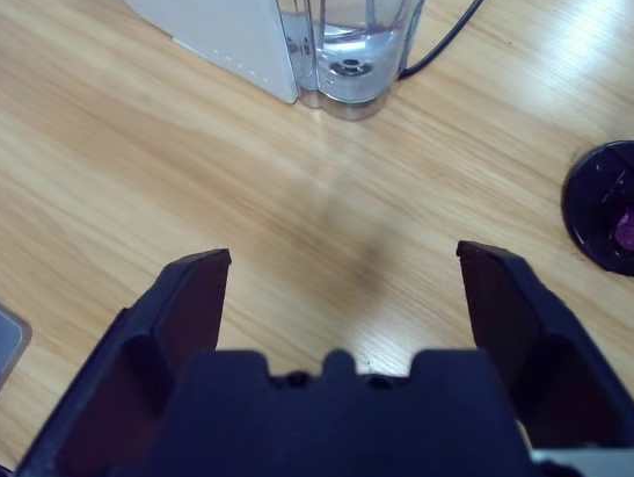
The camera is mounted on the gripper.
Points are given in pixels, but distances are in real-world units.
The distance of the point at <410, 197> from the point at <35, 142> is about 0.33 m.
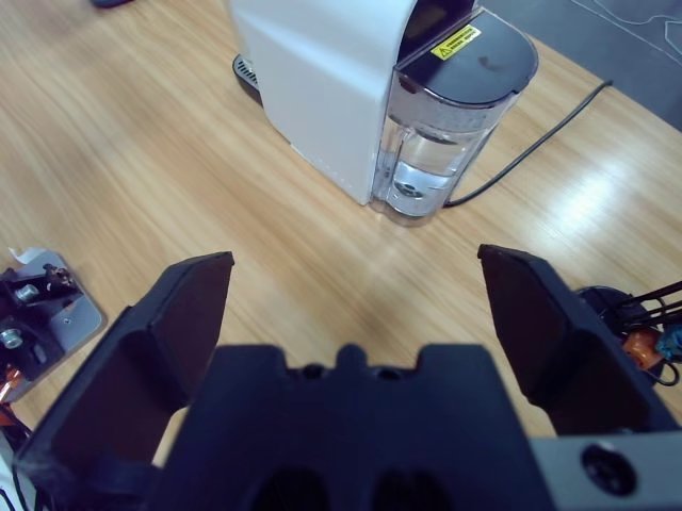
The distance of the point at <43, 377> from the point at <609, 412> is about 0.40 m.
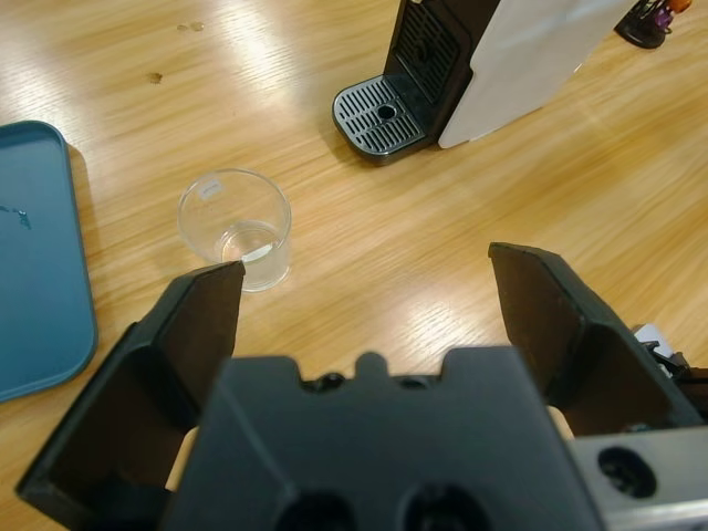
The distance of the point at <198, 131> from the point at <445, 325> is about 0.31 m.
